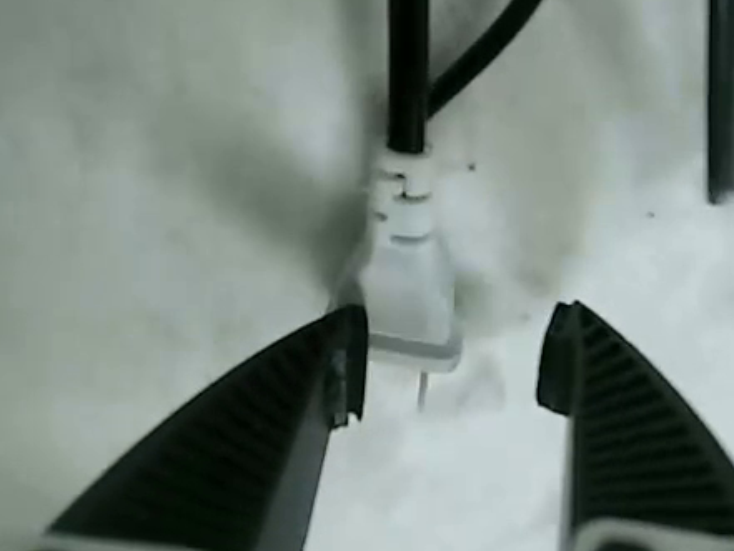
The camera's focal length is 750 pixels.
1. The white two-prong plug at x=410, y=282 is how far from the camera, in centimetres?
11.8 cm
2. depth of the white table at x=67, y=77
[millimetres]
108 mm
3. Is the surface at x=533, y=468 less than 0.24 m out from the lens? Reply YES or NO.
YES
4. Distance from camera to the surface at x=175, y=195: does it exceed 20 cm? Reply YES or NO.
NO
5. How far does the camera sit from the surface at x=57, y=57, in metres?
0.106 m
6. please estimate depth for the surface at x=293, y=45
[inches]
4.0 in
